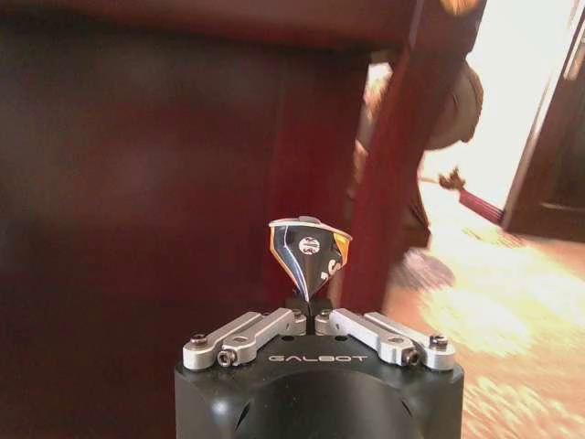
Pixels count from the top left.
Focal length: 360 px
Does the point at column 486, row 126 appear deeper in the image than the point at column 402, row 269?
yes
is the point at column 538, row 24 more distant from the lens than the point at column 228, row 287
yes
What's the depth of the point at column 441, row 297 in this frame in cm? Reply in plain English.
Seen from the camera, the point at column 441, row 297 lies at a depth of 120cm.
What is the direct line distance between the point at column 228, row 287 and the point at column 441, row 297 in cm? Reply in plain English.
The vector from the point at column 228, row 287 to the point at column 441, row 297 has a length of 73cm.
What's the z-distance of the point at column 132, row 230 from the camera in cm? Reply in plain English.
The range from the camera to the point at column 132, row 230 is 86cm.
Is the point at column 298, row 123 nearer than 50cm to the camera or not?
no
